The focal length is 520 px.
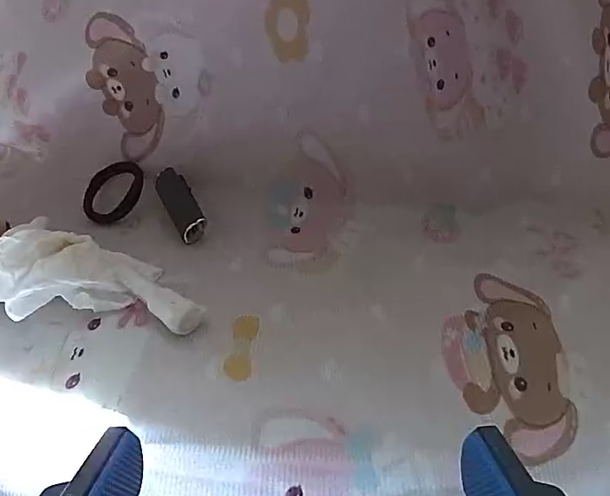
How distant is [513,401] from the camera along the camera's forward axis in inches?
6.73

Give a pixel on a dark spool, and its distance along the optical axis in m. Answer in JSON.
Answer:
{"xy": [182, 209], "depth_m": 0.265}

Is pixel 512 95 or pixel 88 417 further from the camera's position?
pixel 512 95

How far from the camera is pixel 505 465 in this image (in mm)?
90

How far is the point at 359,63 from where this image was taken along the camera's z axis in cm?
24.6

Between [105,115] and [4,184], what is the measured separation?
83mm

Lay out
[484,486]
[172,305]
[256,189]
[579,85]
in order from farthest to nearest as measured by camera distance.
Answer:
[256,189] > [579,85] > [172,305] > [484,486]

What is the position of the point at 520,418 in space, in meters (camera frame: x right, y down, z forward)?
(0.076, 0.059, 0.164)

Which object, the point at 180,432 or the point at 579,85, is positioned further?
the point at 579,85

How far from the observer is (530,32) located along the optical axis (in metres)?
0.23

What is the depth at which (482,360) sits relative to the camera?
0.19 metres

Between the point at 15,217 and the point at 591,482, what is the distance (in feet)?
1.10

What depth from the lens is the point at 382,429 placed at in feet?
0.54

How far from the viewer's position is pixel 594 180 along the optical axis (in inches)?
10.14

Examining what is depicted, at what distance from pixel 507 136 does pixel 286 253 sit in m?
0.13

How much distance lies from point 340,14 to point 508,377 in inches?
7.14

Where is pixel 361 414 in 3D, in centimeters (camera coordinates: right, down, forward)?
(2.0, 5.7, 17.1)

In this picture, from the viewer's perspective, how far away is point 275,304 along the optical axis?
0.22 m

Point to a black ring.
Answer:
(114,195)

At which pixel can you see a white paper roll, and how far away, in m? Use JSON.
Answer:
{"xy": [178, 309], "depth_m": 0.207}
